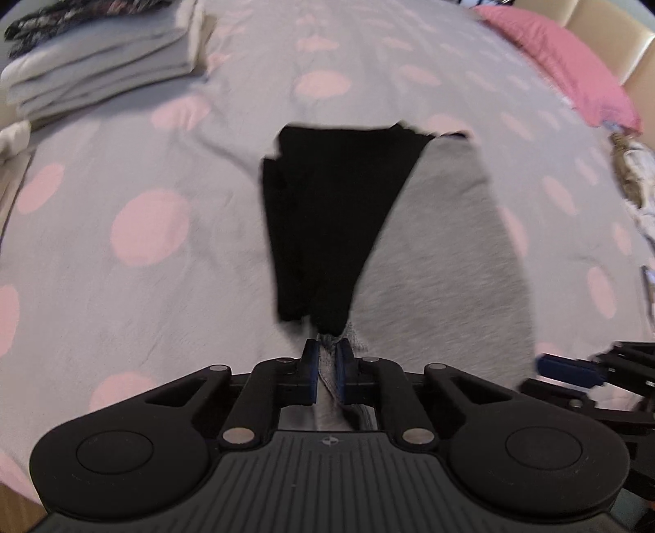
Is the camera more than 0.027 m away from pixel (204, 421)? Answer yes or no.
Yes.
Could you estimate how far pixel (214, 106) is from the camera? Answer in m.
0.270
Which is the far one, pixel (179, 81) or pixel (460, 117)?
pixel (460, 117)
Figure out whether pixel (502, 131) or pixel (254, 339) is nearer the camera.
pixel (254, 339)
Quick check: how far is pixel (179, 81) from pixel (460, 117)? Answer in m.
0.363
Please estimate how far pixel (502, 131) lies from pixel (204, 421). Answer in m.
0.473
